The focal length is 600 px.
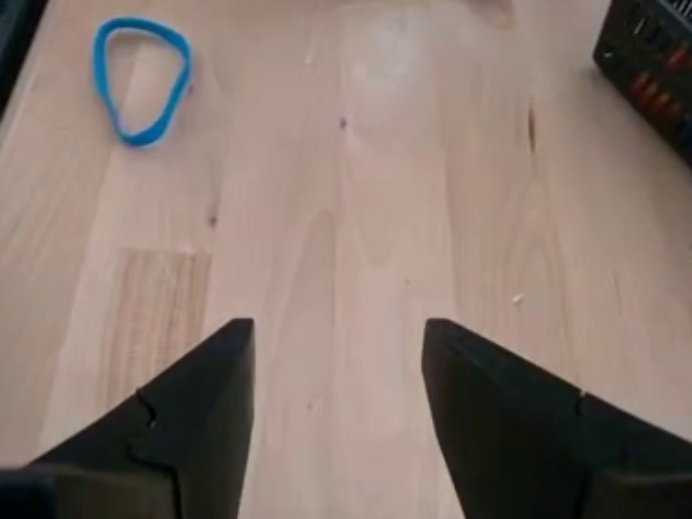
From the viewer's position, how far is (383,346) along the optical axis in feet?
0.72

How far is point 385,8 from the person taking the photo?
0.31m

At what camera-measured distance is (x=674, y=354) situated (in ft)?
0.78

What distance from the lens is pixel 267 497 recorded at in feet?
0.61

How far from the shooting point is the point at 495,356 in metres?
0.09

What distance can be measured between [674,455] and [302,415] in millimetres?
149

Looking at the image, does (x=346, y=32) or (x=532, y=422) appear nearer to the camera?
(x=532, y=422)

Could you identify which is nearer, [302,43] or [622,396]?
[622,396]

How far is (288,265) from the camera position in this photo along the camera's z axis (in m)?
0.23

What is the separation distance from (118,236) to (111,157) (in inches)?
1.50

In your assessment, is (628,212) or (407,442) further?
(628,212)

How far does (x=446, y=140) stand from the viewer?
10.64 inches

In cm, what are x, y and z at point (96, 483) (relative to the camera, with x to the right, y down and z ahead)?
(-1.7, 1.6, 4.0)

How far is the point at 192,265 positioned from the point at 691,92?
0.22 meters

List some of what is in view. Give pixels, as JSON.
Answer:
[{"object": "blue rubber band", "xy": [142, 78]}]

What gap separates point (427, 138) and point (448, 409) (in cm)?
19.0

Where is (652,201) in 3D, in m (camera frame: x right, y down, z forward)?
(0.133, -0.026, 0.273)

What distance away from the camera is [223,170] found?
0.795 ft
